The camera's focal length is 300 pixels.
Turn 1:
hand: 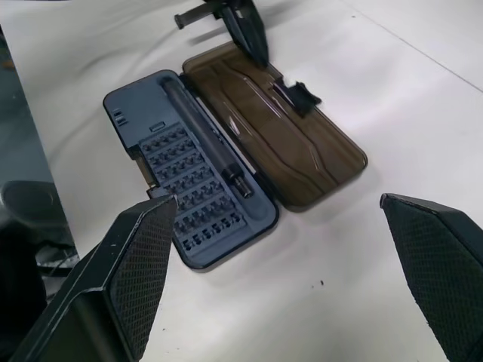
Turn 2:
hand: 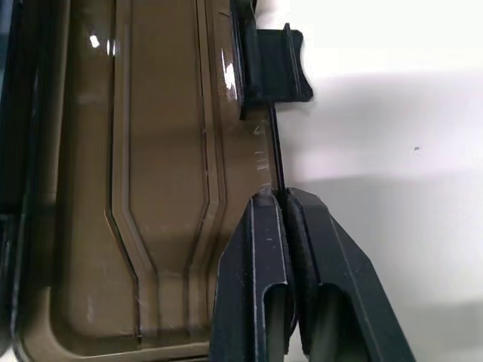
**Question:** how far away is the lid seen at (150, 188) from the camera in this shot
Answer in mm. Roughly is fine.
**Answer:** About 104 mm.

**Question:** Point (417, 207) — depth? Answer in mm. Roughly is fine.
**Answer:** About 117 mm.

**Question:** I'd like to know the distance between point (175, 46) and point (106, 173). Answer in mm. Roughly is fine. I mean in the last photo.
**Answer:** About 61 mm.

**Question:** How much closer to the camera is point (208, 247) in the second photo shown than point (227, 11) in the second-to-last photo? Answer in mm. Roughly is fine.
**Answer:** 207 mm.

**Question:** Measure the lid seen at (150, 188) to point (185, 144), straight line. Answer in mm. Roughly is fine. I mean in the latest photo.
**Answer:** About 21 mm.

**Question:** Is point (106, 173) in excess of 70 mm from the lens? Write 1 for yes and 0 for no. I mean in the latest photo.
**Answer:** 1

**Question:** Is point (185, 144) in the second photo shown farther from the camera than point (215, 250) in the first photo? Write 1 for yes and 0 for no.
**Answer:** 0

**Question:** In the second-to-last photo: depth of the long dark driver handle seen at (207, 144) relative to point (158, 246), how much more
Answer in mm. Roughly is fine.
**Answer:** About 183 mm.

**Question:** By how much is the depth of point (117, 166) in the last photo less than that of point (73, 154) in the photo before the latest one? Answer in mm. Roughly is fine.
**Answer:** 176 mm.

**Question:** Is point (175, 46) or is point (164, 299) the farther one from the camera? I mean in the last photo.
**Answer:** Point (175, 46).

